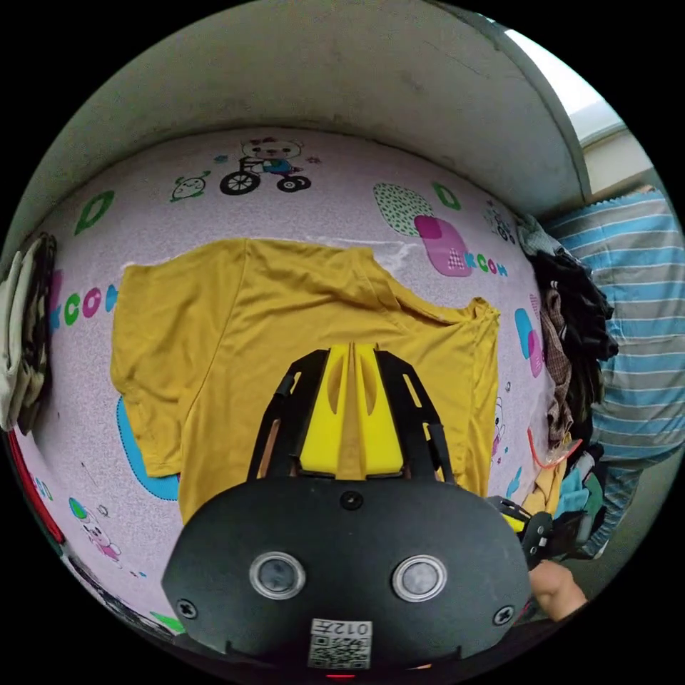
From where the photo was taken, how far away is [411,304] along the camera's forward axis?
0.290m

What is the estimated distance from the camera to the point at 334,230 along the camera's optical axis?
0.279 meters

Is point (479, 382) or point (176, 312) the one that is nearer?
point (176, 312)

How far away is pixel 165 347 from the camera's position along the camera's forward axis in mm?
178

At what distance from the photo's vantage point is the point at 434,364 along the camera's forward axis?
304mm

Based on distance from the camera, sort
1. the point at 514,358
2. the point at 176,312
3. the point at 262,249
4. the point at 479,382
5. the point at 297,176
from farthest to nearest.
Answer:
the point at 514,358, the point at 479,382, the point at 297,176, the point at 262,249, the point at 176,312

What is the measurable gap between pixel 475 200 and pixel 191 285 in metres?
0.839

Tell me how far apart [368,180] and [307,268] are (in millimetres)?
272

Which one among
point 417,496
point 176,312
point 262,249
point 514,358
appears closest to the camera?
point 417,496

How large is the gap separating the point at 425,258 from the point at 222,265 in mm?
334

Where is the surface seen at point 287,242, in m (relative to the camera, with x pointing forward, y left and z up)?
(0.241, 0.078, 0.138)

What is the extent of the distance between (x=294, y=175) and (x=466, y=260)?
401 millimetres

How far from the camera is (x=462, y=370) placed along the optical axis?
32.3cm

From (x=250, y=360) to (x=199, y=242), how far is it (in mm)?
181

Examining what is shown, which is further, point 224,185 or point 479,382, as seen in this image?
point 479,382

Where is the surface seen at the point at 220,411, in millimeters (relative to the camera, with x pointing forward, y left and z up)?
(192, 139, -71)

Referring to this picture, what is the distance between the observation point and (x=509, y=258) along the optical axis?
515 millimetres

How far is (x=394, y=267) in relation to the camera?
30.8 cm

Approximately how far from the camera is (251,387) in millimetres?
212

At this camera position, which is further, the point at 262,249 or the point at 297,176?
the point at 297,176

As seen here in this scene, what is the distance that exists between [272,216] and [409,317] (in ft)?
0.847

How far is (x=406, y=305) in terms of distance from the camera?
286mm

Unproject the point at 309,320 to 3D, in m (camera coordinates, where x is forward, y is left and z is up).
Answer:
(0.247, 0.046, 0.034)
